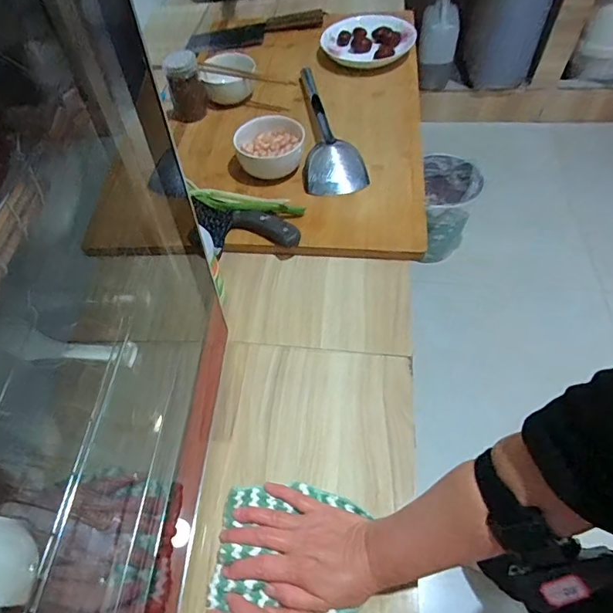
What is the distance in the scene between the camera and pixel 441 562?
370 mm

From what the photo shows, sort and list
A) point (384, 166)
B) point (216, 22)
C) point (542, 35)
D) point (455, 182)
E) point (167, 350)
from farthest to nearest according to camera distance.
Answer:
1. point (542, 35)
2. point (455, 182)
3. point (216, 22)
4. point (384, 166)
5. point (167, 350)

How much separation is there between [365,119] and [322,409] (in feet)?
1.617

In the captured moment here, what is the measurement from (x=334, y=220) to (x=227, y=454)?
0.351 m

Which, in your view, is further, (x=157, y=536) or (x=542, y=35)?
(x=542, y=35)

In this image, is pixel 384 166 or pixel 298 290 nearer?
pixel 298 290

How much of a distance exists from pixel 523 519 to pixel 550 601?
0.232 ft

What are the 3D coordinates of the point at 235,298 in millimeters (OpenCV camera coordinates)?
(-97, -11, 614)

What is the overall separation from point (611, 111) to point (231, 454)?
206.8 cm

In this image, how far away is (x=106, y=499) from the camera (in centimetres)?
43.8

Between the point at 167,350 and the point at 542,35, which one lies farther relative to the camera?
the point at 542,35

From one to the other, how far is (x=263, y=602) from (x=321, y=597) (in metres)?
0.054

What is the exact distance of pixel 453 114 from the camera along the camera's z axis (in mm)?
1861

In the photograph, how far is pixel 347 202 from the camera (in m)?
0.692

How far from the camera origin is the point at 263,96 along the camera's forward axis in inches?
33.00

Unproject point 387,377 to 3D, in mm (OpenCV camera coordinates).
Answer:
(91, 83, 543)

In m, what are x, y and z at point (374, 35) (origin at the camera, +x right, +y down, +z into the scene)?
(0.129, -0.530, 0.942)

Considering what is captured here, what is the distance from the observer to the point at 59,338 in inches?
19.75

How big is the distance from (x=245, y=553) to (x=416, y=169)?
23.09 inches

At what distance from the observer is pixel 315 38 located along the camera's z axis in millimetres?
981

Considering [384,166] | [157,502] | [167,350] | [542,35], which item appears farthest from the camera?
[542,35]

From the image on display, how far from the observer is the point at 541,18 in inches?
69.97

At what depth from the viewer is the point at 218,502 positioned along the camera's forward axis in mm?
463
